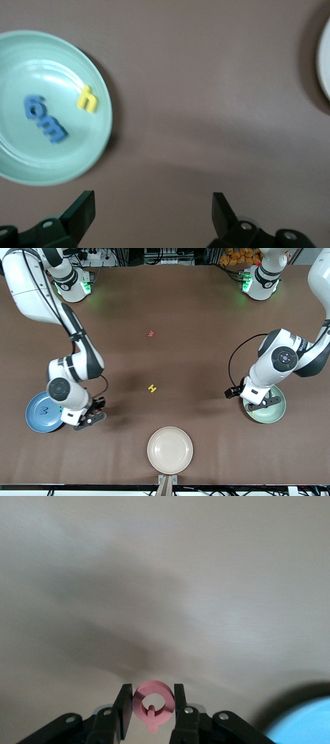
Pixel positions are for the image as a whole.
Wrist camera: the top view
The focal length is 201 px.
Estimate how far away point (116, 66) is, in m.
0.281
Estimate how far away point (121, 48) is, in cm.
27.8
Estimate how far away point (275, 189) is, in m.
0.322
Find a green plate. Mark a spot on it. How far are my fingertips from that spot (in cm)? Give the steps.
Where the fingertips would meet: at (154, 202), depth ≈ 16.4 cm
Green plate: at (31, 170), depth ≈ 28.1 cm
Forward = object depth - fingertip depth = 28.1 - 16.4 = 11.7 cm
Right of the fingertips ≈ -18.2 cm
Down from the fingertips ≈ 0.1 cm
Total distance = √(forward² + right² + down²) = √(11.7² + (-18.2)² + 0.1²) = 21.6 cm
